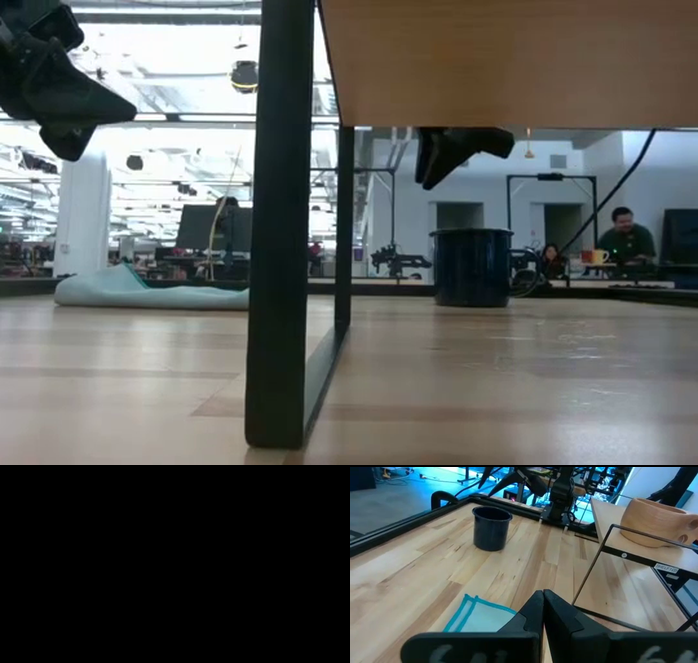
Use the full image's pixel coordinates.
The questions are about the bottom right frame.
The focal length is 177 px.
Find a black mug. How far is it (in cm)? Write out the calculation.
Position in the image: (491, 528)
Endpoints: (474, 528), (507, 528)
Size in pixels = 507 − 474 = 33 px
Physical size ≈ 8.5 cm
Distance = focal length × physical size ÷ size in pixels = 177 × 8.5 ÷ 33 = 45.6 cm
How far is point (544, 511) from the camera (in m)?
0.78
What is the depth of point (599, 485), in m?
2.29
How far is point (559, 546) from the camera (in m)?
0.58
